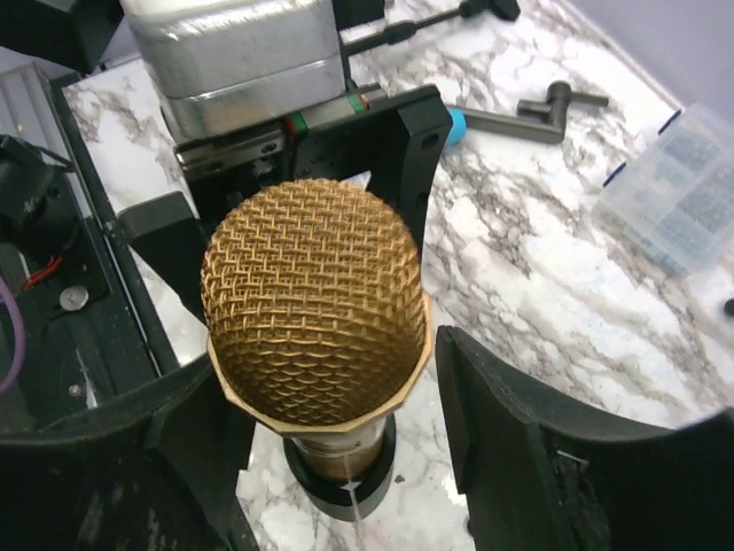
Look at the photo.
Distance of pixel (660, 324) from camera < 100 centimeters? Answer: Yes
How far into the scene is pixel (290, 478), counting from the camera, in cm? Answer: Approx. 42.5 centimeters
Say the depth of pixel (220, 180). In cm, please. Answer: Approx. 16.2 centimeters
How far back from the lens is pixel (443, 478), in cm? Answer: Approx. 42.7 centimeters
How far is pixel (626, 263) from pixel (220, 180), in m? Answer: Approx. 0.496 meters
